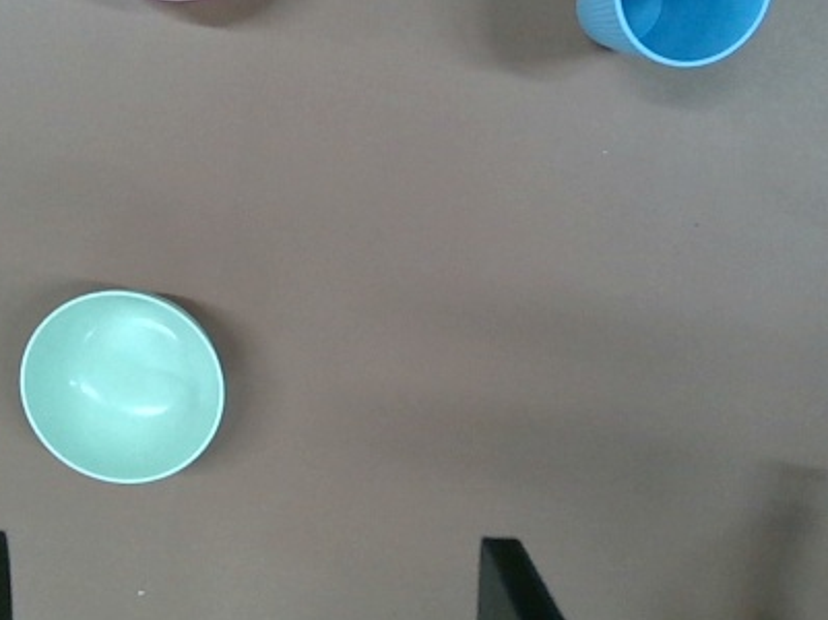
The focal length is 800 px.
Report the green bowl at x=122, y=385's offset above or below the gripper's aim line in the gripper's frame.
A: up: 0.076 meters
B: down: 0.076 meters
B: down: 0.076 meters
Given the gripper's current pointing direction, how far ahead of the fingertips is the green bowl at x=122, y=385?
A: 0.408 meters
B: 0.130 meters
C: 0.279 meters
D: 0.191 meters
A: 0.408 meters
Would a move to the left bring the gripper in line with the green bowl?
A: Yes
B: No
A: Yes
